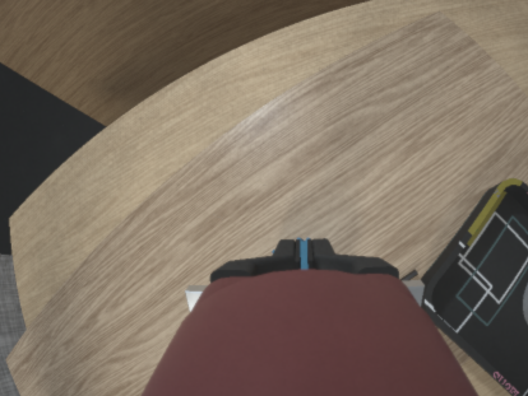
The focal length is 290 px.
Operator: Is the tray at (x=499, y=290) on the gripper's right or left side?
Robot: Right.
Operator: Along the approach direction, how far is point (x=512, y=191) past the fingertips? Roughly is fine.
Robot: About 3 cm.
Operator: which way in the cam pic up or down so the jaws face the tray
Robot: Down.
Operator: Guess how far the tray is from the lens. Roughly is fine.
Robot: About 17 cm.
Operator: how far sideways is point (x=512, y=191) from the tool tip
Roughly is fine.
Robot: Right 15 cm.
